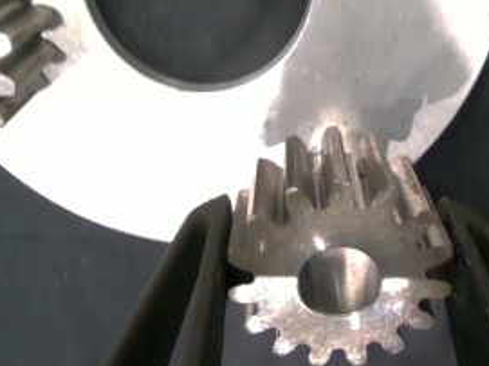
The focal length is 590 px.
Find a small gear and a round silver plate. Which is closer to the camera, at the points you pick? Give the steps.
Small gear: at (341, 244), depth ~ 10.3 cm
Round silver plate: at (132, 143), depth ~ 15.0 cm
Compare the depths: 10.3 < 15.0
Closer to the camera: small gear
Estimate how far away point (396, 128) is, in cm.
15.0
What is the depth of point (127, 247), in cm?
17.1
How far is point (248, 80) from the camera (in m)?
0.143
